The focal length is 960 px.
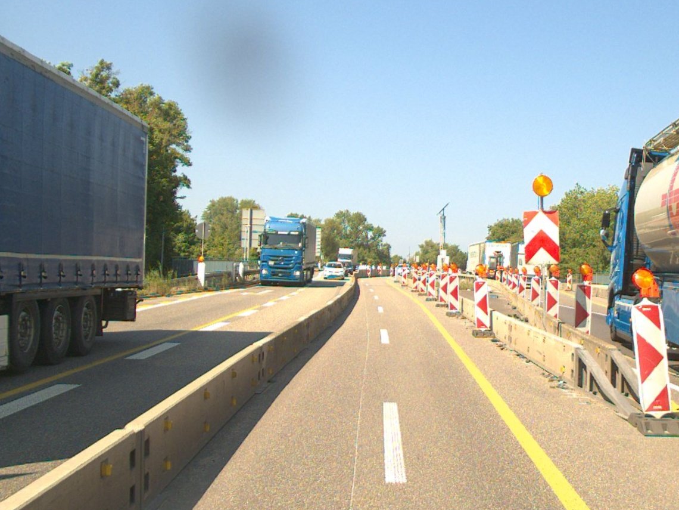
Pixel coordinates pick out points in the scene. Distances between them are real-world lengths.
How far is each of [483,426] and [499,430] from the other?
0.31 m

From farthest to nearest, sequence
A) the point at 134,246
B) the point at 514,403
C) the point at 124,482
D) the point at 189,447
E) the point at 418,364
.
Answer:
the point at 134,246
the point at 418,364
the point at 514,403
the point at 189,447
the point at 124,482

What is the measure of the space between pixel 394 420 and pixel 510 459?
2.09 m

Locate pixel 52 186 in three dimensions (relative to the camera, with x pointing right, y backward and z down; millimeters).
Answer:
(-3914, -13547, -890)

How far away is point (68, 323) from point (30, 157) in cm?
280

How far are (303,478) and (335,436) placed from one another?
5.54 ft

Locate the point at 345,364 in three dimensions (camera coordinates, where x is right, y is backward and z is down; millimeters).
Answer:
(93, -14785, 1606)

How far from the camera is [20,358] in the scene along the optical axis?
1246 cm

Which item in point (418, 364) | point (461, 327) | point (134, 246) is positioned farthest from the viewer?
point (461, 327)

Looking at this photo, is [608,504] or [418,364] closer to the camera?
[608,504]

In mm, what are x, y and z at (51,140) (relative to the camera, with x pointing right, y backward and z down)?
(-3925, -13551, -1488)

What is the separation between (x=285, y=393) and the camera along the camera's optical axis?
454 inches

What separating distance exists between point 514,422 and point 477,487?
296 centimetres

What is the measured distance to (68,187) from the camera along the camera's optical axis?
1413 centimetres

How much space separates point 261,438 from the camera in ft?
28.3

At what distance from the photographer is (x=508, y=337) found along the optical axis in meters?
18.5

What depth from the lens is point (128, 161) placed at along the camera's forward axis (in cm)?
1746

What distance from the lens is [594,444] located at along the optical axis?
8.24 m

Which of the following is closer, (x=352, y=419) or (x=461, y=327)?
(x=352, y=419)

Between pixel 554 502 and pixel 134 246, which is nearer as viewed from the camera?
pixel 554 502

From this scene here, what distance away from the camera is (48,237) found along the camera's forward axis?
13.4 metres

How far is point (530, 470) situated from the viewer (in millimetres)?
7209

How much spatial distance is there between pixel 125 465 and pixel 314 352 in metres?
11.5
